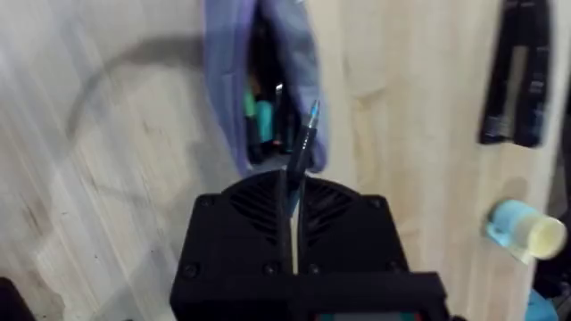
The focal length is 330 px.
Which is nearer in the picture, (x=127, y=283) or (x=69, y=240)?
(x=69, y=240)

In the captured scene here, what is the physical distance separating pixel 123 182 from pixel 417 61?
33.8 centimetres

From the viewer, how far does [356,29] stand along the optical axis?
336 mm

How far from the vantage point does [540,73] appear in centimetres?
35.2

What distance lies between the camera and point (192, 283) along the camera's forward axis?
0.119 meters

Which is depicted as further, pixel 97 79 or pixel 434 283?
pixel 97 79

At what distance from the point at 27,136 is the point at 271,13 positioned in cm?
24.4

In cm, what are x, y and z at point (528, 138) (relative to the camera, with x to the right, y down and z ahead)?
(27.1, -2.0, 36.9)

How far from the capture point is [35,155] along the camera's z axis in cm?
29.6

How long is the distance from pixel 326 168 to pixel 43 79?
0.936ft

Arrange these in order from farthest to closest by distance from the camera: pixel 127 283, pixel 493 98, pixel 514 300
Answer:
pixel 514 300
pixel 493 98
pixel 127 283

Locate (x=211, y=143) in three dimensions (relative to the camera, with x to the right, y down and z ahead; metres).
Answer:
(-0.080, -0.013, 0.335)

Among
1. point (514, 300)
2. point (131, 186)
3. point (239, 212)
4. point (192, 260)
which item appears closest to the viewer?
point (192, 260)

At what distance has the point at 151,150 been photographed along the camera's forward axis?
32.2 centimetres

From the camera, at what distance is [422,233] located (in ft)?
1.501

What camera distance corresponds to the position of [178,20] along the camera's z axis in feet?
0.956

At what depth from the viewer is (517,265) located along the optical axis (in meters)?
0.543

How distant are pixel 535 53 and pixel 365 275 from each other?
0.370 meters

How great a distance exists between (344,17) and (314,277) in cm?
28.6

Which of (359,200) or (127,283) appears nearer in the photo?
(359,200)

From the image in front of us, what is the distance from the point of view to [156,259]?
363 millimetres

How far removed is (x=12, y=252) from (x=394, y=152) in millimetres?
421

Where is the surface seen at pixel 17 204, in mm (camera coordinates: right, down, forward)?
(-256, 46, 307)
